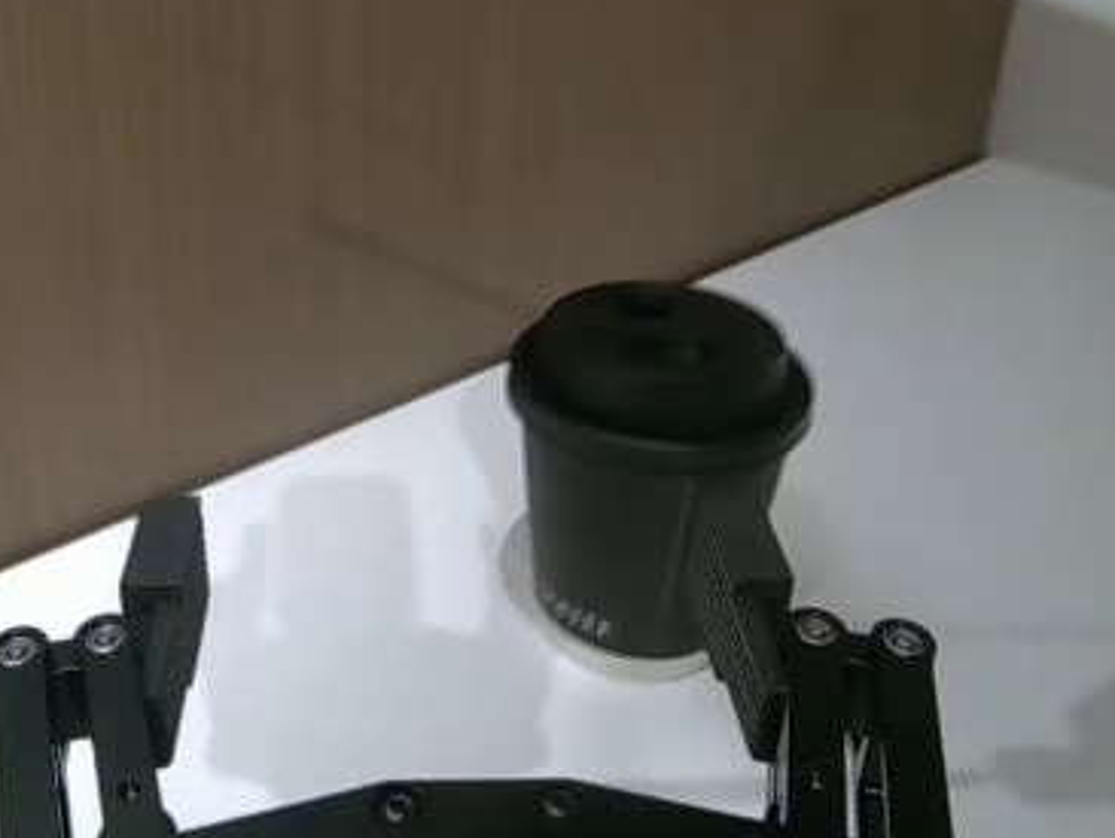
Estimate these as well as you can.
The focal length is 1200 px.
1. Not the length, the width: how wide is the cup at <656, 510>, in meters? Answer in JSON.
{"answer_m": 0.069}
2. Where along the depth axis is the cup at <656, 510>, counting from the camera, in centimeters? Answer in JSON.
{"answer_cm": 32.1}
